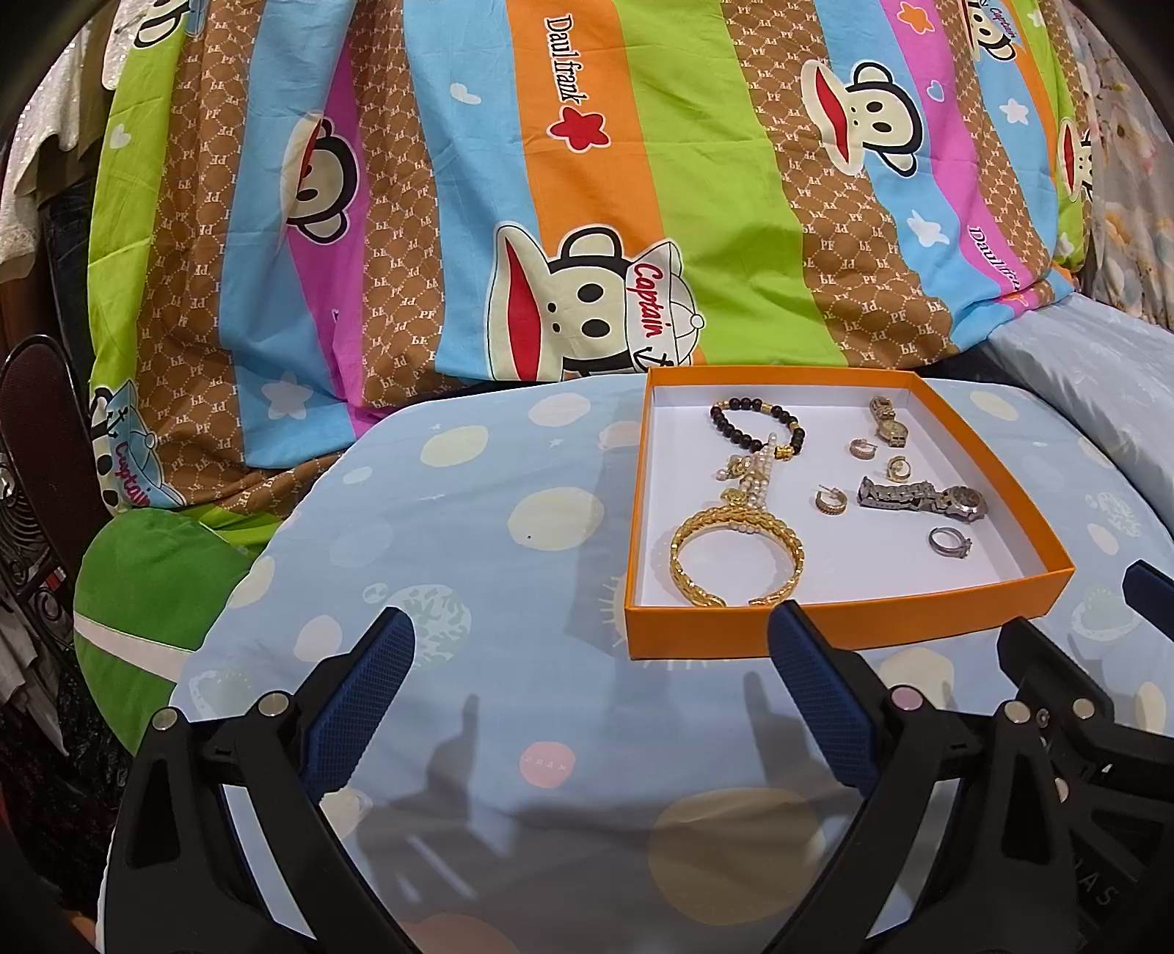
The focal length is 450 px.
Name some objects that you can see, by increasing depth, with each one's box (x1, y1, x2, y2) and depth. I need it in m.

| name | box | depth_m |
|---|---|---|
| orange box | [624, 365, 1074, 659] | 0.169 |
| silver wristwatch | [858, 477, 988, 522] | 0.183 |
| gold bracelet | [669, 505, 805, 607] | 0.202 |
| gold earring | [815, 485, 847, 515] | 0.214 |
| gold earring | [886, 456, 911, 483] | 0.225 |
| silver ring | [849, 438, 877, 460] | 0.247 |
| black bead bracelet | [711, 398, 806, 459] | 0.263 |

